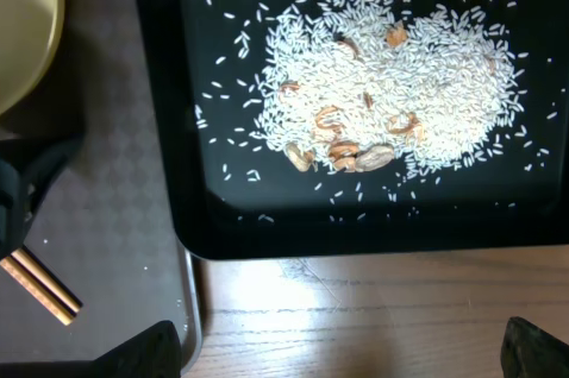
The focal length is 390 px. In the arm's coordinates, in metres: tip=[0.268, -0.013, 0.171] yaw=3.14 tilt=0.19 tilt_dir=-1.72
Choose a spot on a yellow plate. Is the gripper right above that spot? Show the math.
Yellow plate: pixel (23, 23)
Going straight down, the gripper lands at: (327, 200)
Error right in the picture ≈ -0.190 m
Error up in the picture ≈ 0.114 m
Picture right, in the arm's axes = (cos(yaw), sin(yaw)) = (cos(3.14), sin(3.14)) = (-1.000, 0.002)
Picture up, in the arm's axes = (-sin(yaw), cos(yaw)) = (-0.002, -1.000)
Move = error right * picture right + error up * picture up = -0.190 * (-1.000, 0.002) + 0.114 * (-0.002, -1.000) = (0.190, -0.114) m
New position = tip + move = (0.268, -0.013) + (0.190, -0.114) = (0.458, -0.127) m
Distance to move = sqrt(0.190^2 + (-0.114)^2) = 0.222 m
Lined up (within 0.02 m)? 0.222 >= 0.02, so no
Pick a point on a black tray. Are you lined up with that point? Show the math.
Black tray: pixel (496, 206)
Going straight down, the gripper lands at: (327, 200)
Error right in the picture ≈ 0.120 m
Error up in the picture ≈ -0.005 m
Picture right, in the arm's axes = (cos(yaw), sin(yaw)) = (cos(3.14), sin(3.14)) = (-1.000, 0.002)
Picture up, in the arm's axes = (-sin(yaw), cos(yaw)) = (-0.002, -1.000)
Move = error right * picture right + error up * picture up = 0.120 * (-1.000, 0.002) + (-0.005) * (-0.002, -1.000) = (-0.120, 0.005) m
New position = tip + move = (0.268, -0.013) + (-0.120, 0.005) = (0.148, -0.008) m
Distance to move = sqrt((-0.120)^2 + 0.005^2) = 0.120 m
Lined up (within 0.02 m)? 0.120 >= 0.02, so no
